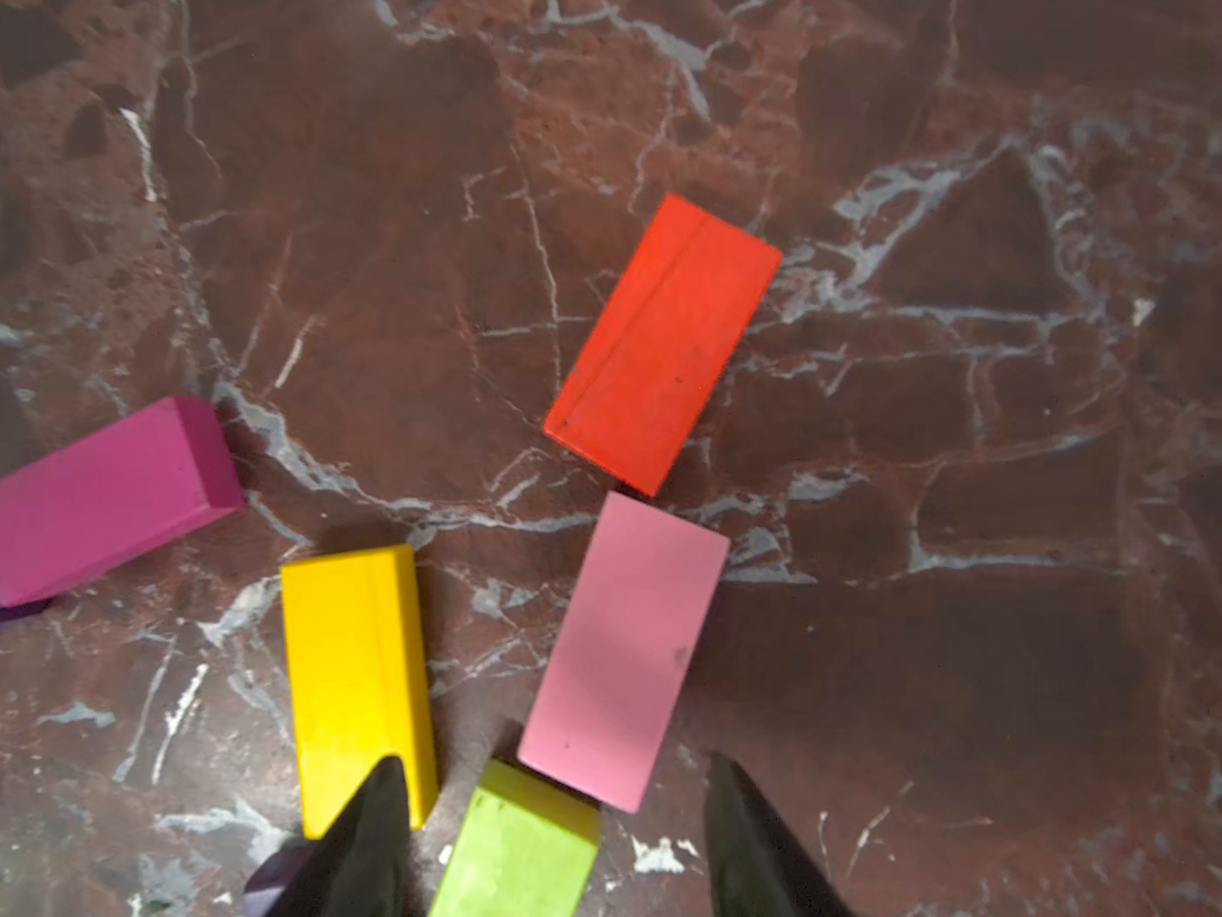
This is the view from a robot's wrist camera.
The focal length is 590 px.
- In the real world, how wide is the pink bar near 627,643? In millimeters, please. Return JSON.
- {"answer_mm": 29}
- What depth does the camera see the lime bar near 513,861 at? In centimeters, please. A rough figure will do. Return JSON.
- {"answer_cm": 13}
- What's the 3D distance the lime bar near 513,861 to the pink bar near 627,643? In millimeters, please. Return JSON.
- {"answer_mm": 52}
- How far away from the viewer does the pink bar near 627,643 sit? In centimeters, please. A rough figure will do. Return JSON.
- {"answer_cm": 13}
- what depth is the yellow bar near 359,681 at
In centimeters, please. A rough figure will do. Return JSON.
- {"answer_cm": 14}
